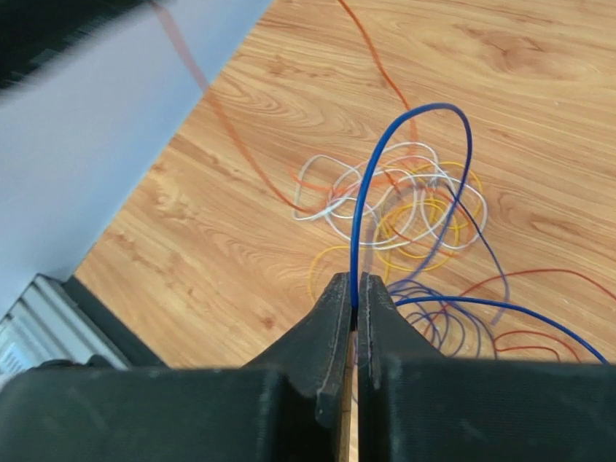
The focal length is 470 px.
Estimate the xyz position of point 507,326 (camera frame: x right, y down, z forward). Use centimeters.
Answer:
(19.6, 9.4, 44.2)

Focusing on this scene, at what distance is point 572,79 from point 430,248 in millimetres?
255

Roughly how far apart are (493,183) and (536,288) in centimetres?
12.7

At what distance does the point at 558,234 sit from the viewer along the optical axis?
0.45m

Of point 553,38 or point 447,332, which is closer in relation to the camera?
point 447,332

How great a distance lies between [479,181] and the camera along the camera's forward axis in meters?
0.51

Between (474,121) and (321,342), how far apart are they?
20.31 inches

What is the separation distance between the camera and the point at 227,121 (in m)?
0.73

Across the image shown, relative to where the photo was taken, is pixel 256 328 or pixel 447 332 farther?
pixel 256 328

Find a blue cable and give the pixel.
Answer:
(408, 114)

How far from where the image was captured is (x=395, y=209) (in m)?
0.55

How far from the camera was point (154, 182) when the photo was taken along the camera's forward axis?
751 millimetres

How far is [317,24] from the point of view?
0.73m

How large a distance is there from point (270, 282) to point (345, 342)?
1.625ft

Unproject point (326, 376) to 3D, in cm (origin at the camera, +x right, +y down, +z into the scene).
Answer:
(0.3, 2.3, 7.4)

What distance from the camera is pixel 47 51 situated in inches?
7.14

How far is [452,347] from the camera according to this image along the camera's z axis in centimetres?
45.8

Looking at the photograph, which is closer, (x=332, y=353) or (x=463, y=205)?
(x=332, y=353)
